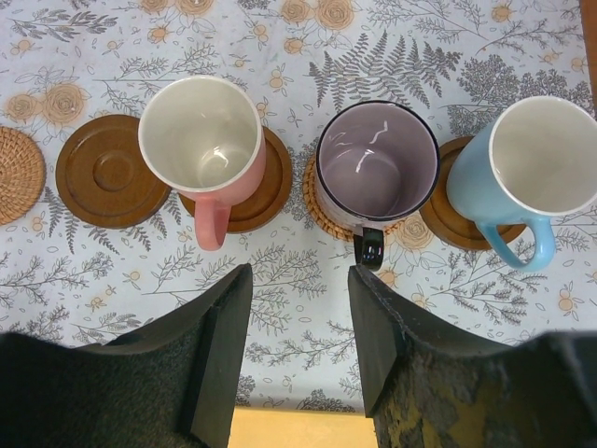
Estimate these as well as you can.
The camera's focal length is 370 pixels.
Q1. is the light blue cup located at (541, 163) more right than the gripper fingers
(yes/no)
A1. Yes

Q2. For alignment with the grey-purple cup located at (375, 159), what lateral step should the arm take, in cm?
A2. Right 6.9 centimeters

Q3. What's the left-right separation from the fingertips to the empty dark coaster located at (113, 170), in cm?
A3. Left 17.9 centimeters

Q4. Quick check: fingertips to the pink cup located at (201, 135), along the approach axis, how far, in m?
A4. 0.176 meters

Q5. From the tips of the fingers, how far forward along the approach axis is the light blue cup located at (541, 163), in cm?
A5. 14.3 centimeters

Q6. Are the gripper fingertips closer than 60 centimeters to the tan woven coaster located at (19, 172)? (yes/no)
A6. Yes

